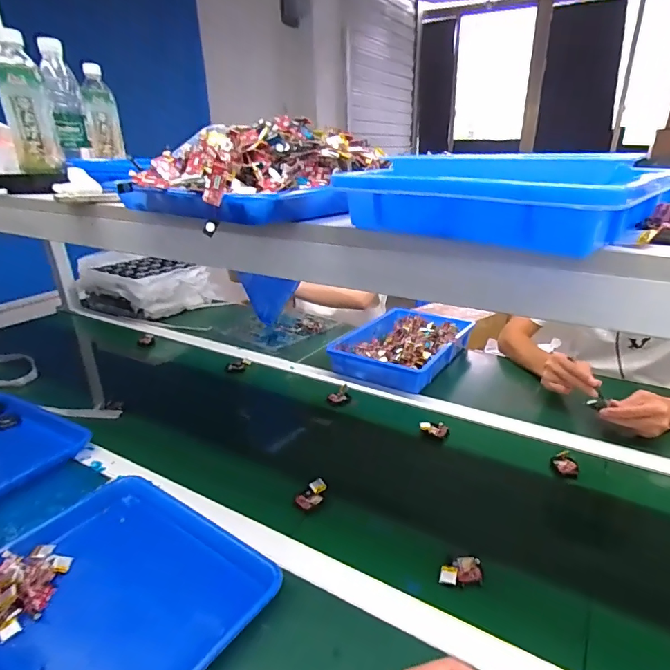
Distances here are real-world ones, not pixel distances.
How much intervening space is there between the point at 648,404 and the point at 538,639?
1.513ft

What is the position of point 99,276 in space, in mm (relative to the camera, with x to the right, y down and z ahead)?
(-672, -167, 1351)

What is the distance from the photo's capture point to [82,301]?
1.477 m

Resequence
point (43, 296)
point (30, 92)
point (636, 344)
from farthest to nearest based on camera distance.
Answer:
1. point (43, 296)
2. point (636, 344)
3. point (30, 92)

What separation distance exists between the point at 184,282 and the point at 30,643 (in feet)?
3.419

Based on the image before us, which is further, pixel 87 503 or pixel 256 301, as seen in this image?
pixel 256 301

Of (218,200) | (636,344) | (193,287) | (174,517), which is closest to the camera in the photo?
(218,200)

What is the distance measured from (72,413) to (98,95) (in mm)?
626

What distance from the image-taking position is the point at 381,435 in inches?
33.24

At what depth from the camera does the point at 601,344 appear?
100.7cm

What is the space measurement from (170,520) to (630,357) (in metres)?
0.986

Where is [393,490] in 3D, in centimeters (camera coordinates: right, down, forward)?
(10.8, 28.3, 79.9)

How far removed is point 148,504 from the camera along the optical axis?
0.664 meters

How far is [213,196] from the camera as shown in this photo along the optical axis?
0.362 m

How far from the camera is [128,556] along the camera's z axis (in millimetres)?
581

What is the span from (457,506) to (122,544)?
52.9 cm

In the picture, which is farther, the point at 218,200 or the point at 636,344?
the point at 636,344

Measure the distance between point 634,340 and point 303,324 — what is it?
0.809 m

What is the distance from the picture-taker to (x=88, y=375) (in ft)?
5.191

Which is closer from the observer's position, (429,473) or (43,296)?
(429,473)

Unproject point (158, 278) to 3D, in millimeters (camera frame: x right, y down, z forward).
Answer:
(-499, -160, 1328)

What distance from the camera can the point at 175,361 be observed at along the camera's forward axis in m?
1.490

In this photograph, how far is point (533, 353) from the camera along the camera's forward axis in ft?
3.263
